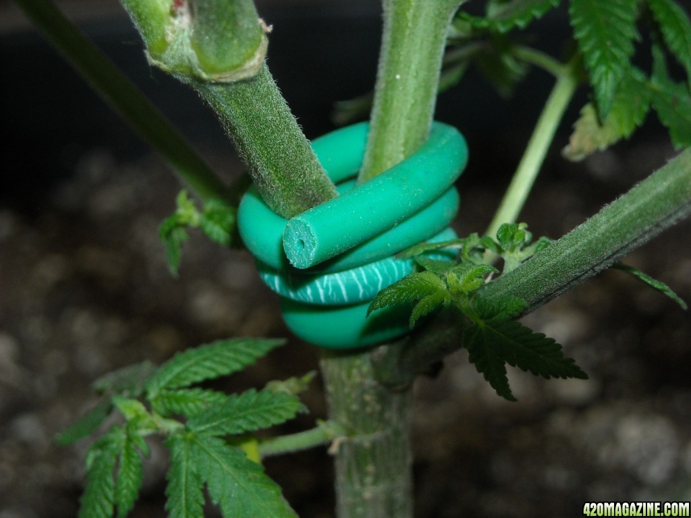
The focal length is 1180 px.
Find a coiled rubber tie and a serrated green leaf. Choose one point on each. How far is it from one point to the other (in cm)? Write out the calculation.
Coiled rubber tie: pixel (353, 236), depth ≈ 16.6 cm
Serrated green leaf: pixel (209, 362), depth ≈ 21.0 cm
Gap across the image ≈ 3.3 cm
Depth gap = 21.0 - 16.6 = 4.4 cm
Straight-line distance = √(gap across the image² + depth gap²) = √(3.3² + 4.4²) = 5.5 cm
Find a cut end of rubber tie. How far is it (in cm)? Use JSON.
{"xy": [299, 243], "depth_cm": 16.4}
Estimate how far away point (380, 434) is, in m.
0.21
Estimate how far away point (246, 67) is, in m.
0.15
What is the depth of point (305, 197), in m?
0.17
